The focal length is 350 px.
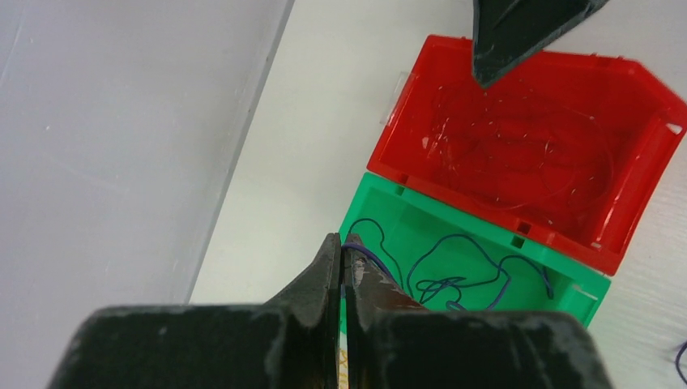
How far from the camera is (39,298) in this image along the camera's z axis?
0.358 m

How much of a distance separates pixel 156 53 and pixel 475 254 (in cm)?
39.5

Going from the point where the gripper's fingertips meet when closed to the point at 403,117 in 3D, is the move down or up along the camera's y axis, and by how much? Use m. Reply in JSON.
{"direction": "up", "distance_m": 0.081}

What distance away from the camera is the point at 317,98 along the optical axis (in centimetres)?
42.7

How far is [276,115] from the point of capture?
0.459m

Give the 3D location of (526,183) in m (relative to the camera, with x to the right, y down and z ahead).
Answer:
(0.146, -0.010, 0.287)

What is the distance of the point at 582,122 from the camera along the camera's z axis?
0.873 feet

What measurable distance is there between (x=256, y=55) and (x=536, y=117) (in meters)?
0.375

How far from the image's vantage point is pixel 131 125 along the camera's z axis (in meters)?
0.387

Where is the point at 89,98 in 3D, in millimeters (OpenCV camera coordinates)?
(-262, -98, 349)

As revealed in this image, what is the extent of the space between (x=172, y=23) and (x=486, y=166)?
1.224 ft

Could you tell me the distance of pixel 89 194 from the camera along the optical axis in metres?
0.371

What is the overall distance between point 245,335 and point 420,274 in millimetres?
302

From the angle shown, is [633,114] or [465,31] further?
[465,31]

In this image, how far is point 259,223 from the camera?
1.438ft

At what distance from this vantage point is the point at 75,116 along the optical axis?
1.129 ft

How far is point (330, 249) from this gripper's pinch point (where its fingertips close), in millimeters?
30

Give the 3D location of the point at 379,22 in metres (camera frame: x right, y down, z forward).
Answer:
(0.035, -0.199, 0.399)

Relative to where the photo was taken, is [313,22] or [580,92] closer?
[580,92]

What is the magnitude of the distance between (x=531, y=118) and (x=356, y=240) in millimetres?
233

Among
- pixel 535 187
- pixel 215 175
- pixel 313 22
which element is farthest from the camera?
pixel 215 175

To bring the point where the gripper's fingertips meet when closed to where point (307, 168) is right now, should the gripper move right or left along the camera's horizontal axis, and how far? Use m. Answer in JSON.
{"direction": "left", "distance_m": 0.047}

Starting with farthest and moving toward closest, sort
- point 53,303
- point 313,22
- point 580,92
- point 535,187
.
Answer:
point 313,22, point 53,303, point 535,187, point 580,92

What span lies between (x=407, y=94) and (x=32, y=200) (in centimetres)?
36.5

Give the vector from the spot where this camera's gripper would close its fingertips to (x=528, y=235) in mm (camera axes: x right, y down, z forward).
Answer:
(112, 6, 64)

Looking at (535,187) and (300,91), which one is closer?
(535,187)

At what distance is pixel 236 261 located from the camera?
0.448m
